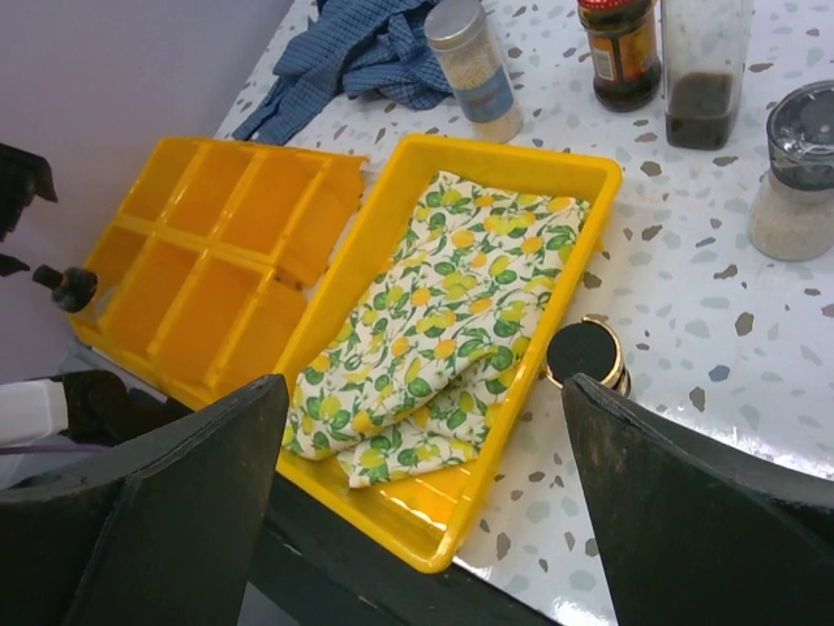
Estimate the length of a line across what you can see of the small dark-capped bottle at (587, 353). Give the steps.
Actual span ~ 3.9 cm
Edges: (548, 349), (621, 357)
Apparent span = sqrt((621 - 548)**2 + (357 - 349)**2) = 73 px
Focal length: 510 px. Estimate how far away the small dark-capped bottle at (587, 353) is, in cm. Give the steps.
Depth = focal length * actual span / apparent span = 510 * 3.9 / 73 = 27.2 cm
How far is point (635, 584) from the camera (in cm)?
9.5
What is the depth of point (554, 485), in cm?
42.1
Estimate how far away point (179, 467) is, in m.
0.09
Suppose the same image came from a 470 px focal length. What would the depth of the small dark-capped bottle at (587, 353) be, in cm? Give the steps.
Depth = focal length * actual span / apparent span = 470 * 3.9 / 73 = 25.1 cm
